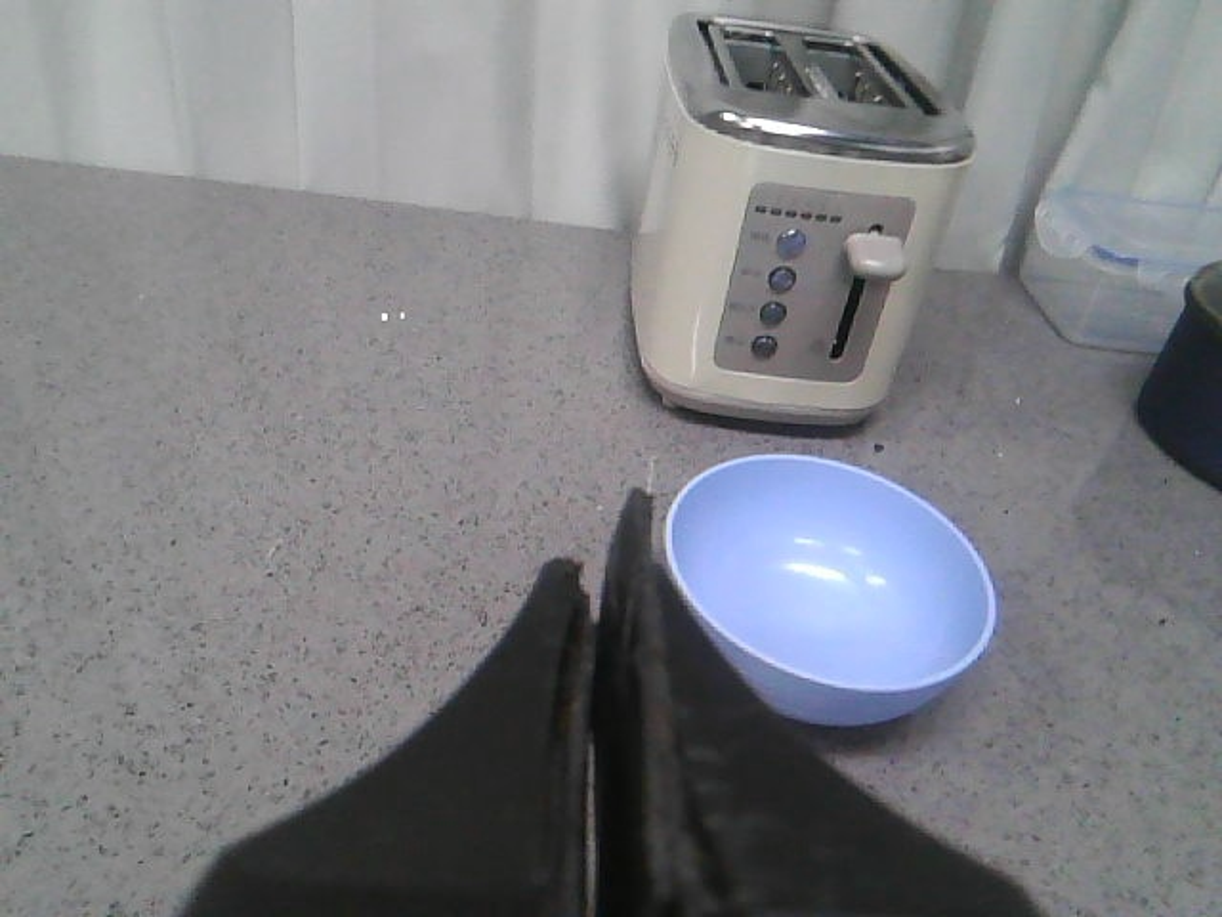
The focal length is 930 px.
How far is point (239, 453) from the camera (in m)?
0.48
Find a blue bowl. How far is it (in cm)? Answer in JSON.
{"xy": [837, 591], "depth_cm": 43.1}
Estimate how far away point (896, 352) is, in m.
0.52
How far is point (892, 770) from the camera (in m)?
0.37
